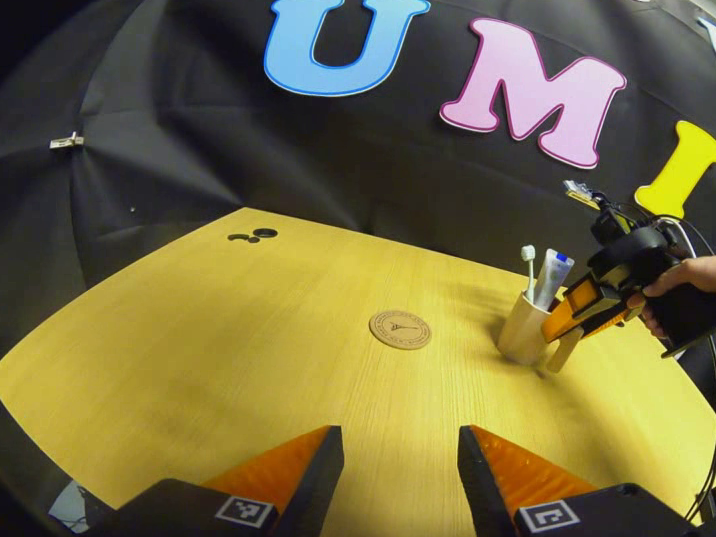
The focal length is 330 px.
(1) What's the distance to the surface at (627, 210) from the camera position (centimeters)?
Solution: about 54.4 cm
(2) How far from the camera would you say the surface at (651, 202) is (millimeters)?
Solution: about 502 mm
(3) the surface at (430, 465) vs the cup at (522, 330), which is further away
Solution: the cup at (522, 330)
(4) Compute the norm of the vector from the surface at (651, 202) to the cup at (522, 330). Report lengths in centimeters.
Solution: about 55.5 cm
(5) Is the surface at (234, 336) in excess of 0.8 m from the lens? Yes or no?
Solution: no
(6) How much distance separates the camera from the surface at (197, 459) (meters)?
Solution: about 0.202 m
